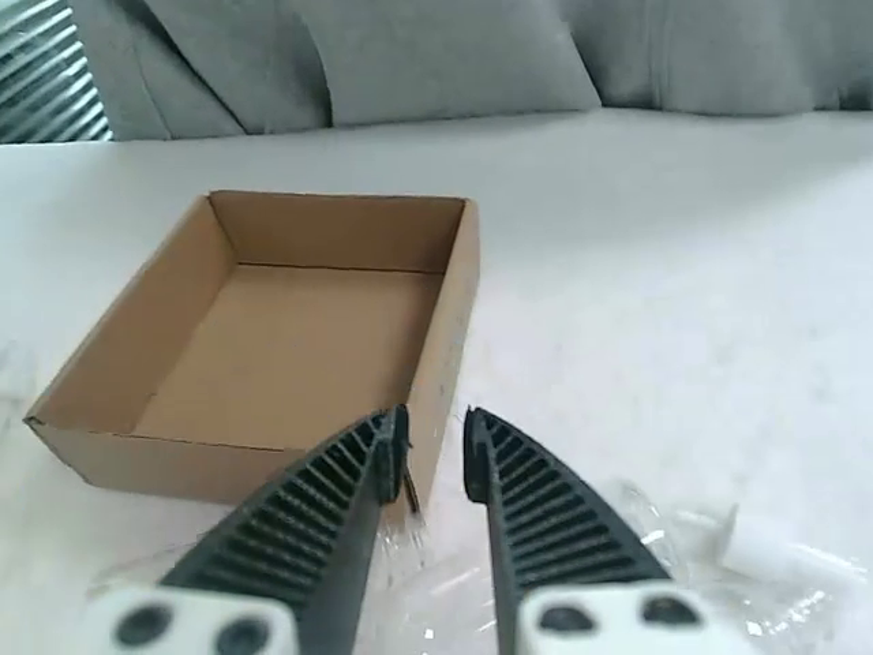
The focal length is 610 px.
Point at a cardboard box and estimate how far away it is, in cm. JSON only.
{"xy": [287, 317], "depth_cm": 36.8}
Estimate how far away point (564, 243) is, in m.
0.384
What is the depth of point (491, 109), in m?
0.513
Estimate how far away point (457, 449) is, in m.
0.281
